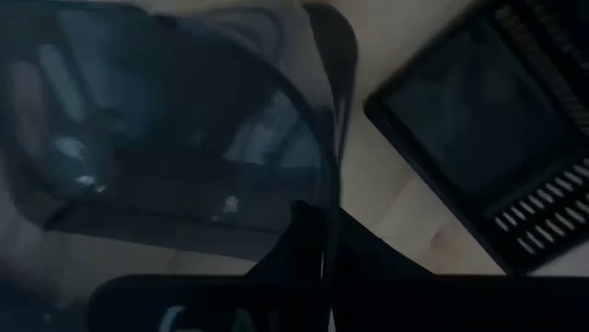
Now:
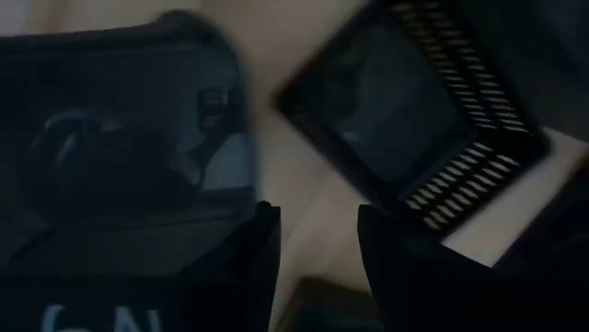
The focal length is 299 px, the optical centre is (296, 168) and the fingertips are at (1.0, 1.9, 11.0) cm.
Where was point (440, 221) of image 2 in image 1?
[536, 246]
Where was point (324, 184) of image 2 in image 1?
[404, 190]
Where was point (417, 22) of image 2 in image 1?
[519, 26]
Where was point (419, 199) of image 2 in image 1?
[509, 218]
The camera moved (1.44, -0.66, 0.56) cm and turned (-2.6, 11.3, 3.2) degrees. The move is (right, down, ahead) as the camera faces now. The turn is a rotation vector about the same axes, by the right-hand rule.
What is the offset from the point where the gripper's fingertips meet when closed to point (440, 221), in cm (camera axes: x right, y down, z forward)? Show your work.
In image 1: (536, 246)
Lens distortion: small, but the shift is too small to rely on once the turn is undone
Depth by eye ≈ 22.6 cm
Right of the camera = (x - centre x) * depth / focal length = (440 - 296) * 22.6 / 299 = 10.9 cm
Down from the camera = (y - centre y) * depth / focal length = (221 - 168) * 22.6 / 299 = 4.0 cm
From the fingertips = (right, down, depth) - fingertips = (10.9, 4.0, 22.6) - (1.0, 1.9, 11.0) = (9.9, 2.1, 11.6) cm
Between the fingers? no
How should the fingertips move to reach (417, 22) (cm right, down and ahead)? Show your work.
In image 1: (519, 26)
Lens distortion: small, but the shift is too small to rely on once the turn is undone
Depth by eye ≈ 20.3 cm
Right of the camera = (x - centre x) * depth / focal length = (417 - 296) * 20.3 / 299 = 8.2 cm
Down from the camera = (y - centre y) * depth / focal length = (22 - 168) * 20.3 / 299 = -9.9 cm
From the fingertips = (right, down, depth) - fingertips = (8.2, -9.9, 20.3) - (1.0, 1.9, 11.0) = (7.2, -11.8, 9.3) cm
Between the fingers? no
